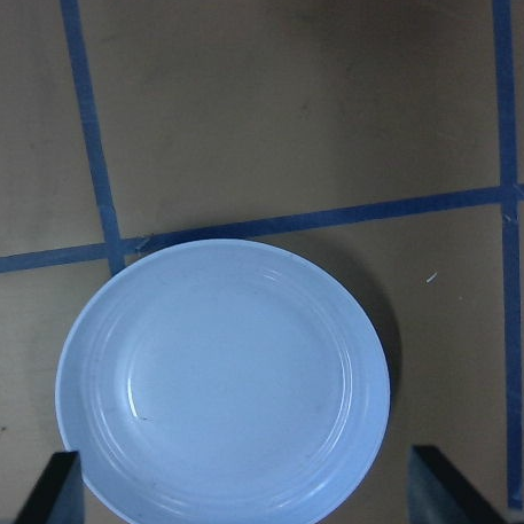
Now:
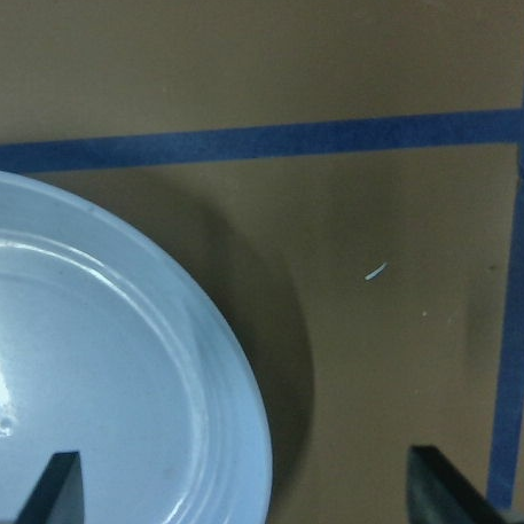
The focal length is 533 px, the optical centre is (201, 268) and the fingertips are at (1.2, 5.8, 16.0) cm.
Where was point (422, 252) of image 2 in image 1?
[455, 264]
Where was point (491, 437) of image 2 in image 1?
[505, 367]
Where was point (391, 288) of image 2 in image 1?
[440, 286]
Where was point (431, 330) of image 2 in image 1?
[464, 307]
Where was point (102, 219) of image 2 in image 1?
[296, 261]
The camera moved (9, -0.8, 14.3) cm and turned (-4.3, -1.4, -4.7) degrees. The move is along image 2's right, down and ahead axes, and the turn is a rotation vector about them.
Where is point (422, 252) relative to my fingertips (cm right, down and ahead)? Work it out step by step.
In image 1: (455, 264)
Lens distortion: small
Without the rotation = (455, 264) rotated by (4.3, 1.4, 4.7) degrees = (473, 245)
Disparity in x = 473 − 422 = 51 px
Pixels from centre = 473 − 201 = 272 px
Depth = (focal length × move right − pixels from centre × move ahead) ÷ disparity = (533 × 9 − 272 × 14.3) ÷ 51 = (4797 − 3889.6) ÷ 51 = 907.4 ÷ 51 = 17.8 cm
Right of the camera = (x − centre x) × depth ÷ focal length = (422 − 201) × 17.8 ÷ 533 = 7.4 cm
Down from the camera = (y − centre y) × depth ÷ focal length = (252 − 268) × 17.8 ÷ 533 = -0.5 cm
From the fingertips = (right, down, depth) − fingertips = (7.4, -0.5, 17.8) − (1.2, 5.8, 16.0) = (6.2, -6.3, 1.8) cm
Between the fingers? no
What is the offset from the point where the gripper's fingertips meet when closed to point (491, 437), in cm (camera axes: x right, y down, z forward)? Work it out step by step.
In image 1: (505, 367)
Lens distortion: small
Without the rotation = (505, 367) rotated by (4.3, 1.4, 4.7) degrees = (511, 352)
Disparity in y = 352 − 437 = -85 px
Pixels from centre = 352 − 268 = 84 px
Depth = (focal length × move down − pixels from centre × move ahead) ÷ disparity = (533 × (-0.8) − 84 × 14.3) ÷ (-85) = (-426.4 − 1201.2) ÷ (-85) = -1627.6 ÷ (-85) = 19.1 cm
Right of the camera = (x − centre x) × depth ÷ focal length = (491 − 201) × 19.1 ÷ 533 = 10.4 cm
Down from the camera = (y − centre y) × depth ÷ focal length = (437 − 268) × 19.1 ÷ 533 = 6.1 cm
From the fingertips = (right, down, depth) − fingertips = (10.4, 6.1, 19.1) − (1.2, 5.8, 16.0) = (9.2, 0.3, 3.1) cm
Between the fingers? no
